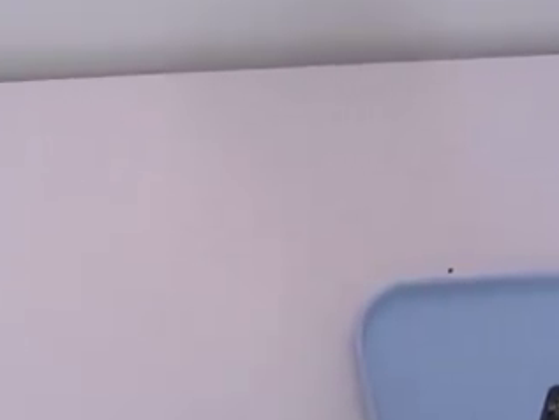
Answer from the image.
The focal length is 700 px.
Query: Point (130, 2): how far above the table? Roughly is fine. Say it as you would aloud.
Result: five centimetres
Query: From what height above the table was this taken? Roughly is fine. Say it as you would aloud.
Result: thirty-three centimetres
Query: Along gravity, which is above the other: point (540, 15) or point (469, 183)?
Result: point (540, 15)
